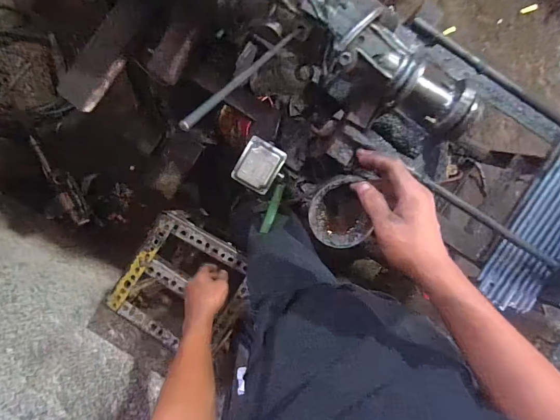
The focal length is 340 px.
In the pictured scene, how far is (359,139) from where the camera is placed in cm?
57.0

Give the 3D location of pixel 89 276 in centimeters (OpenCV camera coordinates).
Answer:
(-58.9, 20.4, 104.7)

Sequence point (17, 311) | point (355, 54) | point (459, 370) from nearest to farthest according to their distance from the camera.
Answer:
point (459, 370) < point (355, 54) < point (17, 311)

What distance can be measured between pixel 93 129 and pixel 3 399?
2.817 feet

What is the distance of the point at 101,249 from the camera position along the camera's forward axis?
1244mm

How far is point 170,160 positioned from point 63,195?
0.399 meters

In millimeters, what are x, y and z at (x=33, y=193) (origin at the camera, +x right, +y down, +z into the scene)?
(-897, -62, 1231)

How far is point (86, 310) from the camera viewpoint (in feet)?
2.926

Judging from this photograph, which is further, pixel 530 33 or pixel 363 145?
pixel 530 33

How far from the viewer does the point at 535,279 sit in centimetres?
63.9

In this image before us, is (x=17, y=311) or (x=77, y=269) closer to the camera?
(x=17, y=311)

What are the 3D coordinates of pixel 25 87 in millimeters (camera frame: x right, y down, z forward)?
(-926, -446, 1229)

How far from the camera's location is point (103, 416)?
0.635 meters

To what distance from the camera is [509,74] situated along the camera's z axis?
1323mm

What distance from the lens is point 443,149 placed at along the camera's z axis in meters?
1.070

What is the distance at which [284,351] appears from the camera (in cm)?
40.8

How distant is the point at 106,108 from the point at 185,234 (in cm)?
70.9

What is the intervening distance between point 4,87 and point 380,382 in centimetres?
150.0

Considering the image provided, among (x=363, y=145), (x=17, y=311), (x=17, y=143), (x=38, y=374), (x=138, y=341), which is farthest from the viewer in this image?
(x=17, y=143)

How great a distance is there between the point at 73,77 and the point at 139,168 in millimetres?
656

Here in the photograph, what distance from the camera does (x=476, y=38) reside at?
1.307 metres

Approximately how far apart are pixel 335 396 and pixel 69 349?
2.190 ft

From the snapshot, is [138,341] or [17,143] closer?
[138,341]
